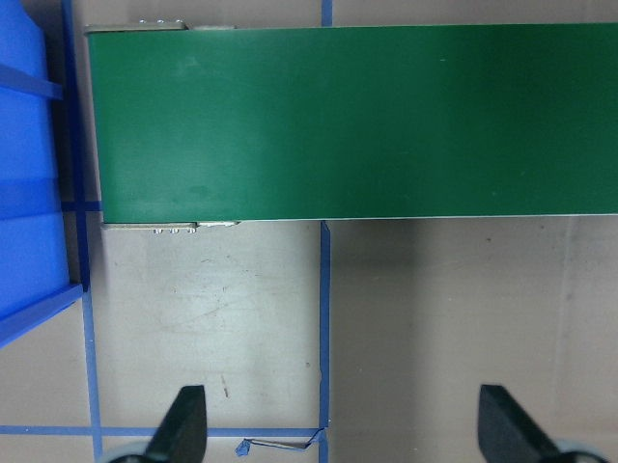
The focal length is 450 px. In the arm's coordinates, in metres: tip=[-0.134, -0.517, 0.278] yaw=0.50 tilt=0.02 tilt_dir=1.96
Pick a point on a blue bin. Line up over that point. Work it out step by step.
Blue bin: pixel (35, 288)
Spot straight below the gripper: (325, 263)
Error right in the picture ≈ -0.252 m
Error up in the picture ≈ -0.007 m
Picture right, in the arm's axes = (cos(yaw), sin(yaw)) = (cos(0.50), sin(0.50)) = (0.878, 0.479)
Picture up, in the arm's axes = (-sin(yaw), cos(yaw)) = (-0.479, 0.878)
Move = error right × picture right + error up × picture up = -0.252 × (0.878, 0.479) + (-0.007) × (-0.479, 0.878) = (-0.218, -0.127) m
New position = tip + move = (-0.134, -0.517) + (-0.218, -0.127) = (-0.352, -0.644) m
Length of the move = √((-0.218)² + (-0.127)²) = 0.252 m
Lined up to begin with (within 0.02 m)? 0.252 ≥ 0.02, so no
